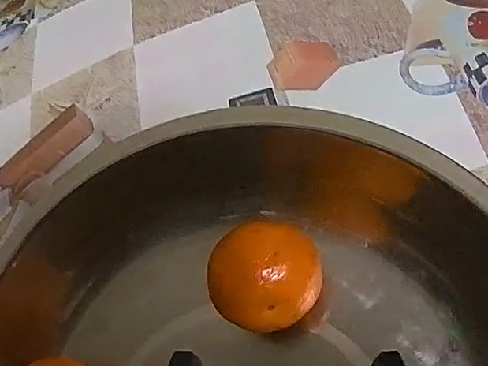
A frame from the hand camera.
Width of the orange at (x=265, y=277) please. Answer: Roughly 3.6 cm.
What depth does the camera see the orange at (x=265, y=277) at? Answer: Roughly 14.5 cm.
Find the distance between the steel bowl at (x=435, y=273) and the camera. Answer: Roughly 15.7 cm.
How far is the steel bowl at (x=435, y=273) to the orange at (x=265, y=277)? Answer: Roughly 5.8 cm.
